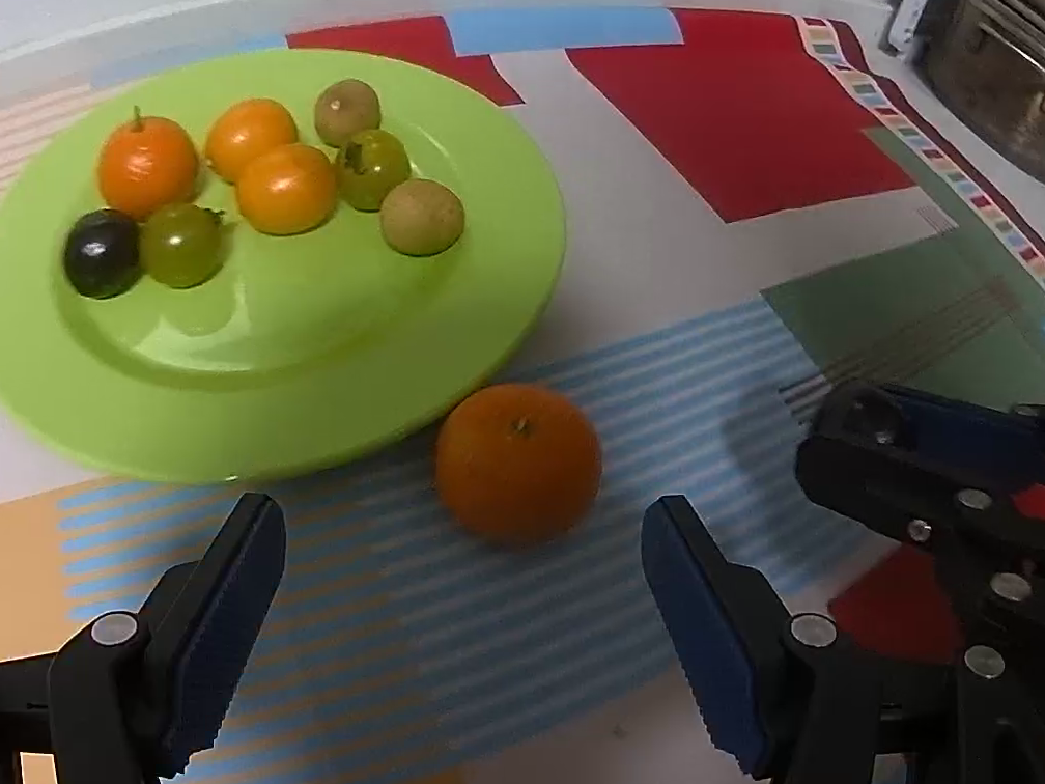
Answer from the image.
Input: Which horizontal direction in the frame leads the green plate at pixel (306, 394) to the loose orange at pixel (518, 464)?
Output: Right
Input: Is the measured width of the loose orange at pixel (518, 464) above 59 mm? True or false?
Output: False
